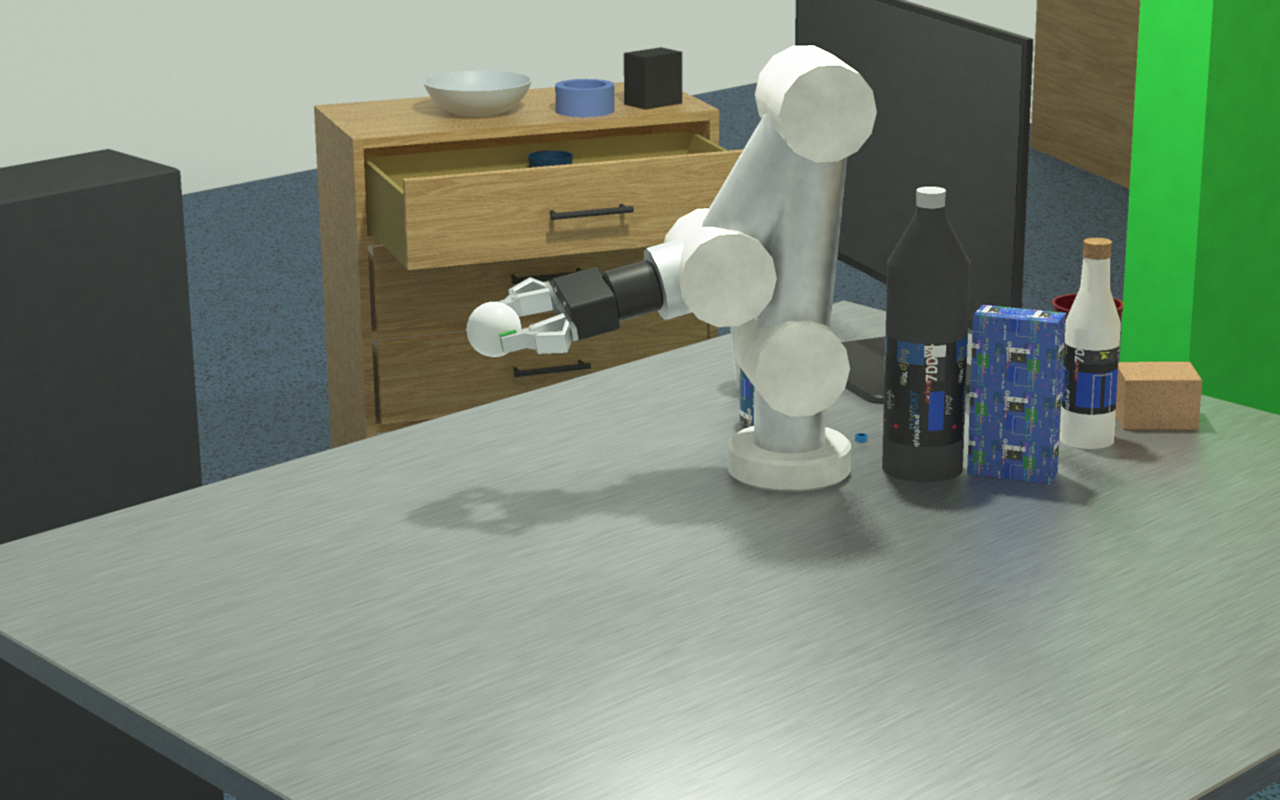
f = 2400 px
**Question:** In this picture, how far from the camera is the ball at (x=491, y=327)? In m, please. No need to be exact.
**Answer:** 2.5

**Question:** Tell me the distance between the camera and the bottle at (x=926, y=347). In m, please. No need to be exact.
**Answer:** 2.5

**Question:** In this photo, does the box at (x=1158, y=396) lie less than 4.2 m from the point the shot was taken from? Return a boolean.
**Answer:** true

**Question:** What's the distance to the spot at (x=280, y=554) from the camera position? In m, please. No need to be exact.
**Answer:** 2.4

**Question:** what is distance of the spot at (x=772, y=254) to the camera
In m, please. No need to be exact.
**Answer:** 2.5

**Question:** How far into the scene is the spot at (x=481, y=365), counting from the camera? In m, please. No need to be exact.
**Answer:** 4.2

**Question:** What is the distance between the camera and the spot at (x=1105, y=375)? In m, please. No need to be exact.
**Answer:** 2.7

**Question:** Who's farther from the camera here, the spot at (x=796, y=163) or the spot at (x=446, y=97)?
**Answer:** spot at (x=446, y=97)

